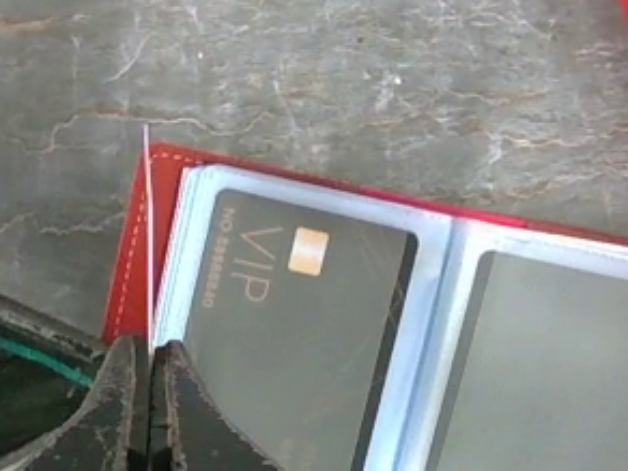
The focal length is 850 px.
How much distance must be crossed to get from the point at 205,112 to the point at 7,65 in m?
0.073

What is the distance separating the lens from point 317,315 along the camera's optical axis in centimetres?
22.5

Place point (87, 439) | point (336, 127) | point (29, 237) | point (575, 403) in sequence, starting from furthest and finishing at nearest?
1. point (29, 237)
2. point (336, 127)
3. point (575, 403)
4. point (87, 439)

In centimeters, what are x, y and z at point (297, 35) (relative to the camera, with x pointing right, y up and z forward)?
(-0.5, 5.6, 24.3)

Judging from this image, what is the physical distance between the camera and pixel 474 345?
0.721 ft

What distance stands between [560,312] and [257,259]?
7.6 centimetres

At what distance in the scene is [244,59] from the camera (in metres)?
0.247

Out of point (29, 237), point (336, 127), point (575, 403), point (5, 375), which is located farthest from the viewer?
point (29, 237)

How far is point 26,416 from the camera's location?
7.60 inches

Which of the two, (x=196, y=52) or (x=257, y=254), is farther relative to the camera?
(x=196, y=52)

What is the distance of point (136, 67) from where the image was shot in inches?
10.02

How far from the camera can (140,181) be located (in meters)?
0.250

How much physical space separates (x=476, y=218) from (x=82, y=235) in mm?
116

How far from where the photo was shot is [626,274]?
214 millimetres

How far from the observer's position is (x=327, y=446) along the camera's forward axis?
224 millimetres

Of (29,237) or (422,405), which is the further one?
(29,237)

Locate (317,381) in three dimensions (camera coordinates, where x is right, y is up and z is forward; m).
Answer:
(0.000, -0.038, 0.224)

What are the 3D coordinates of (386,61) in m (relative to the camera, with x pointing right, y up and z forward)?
(0.019, 0.047, 0.237)

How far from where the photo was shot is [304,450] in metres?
0.224

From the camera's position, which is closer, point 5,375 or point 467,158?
point 5,375

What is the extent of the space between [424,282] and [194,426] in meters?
0.128

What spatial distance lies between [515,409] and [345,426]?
0.042 meters

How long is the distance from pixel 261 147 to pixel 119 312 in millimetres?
65
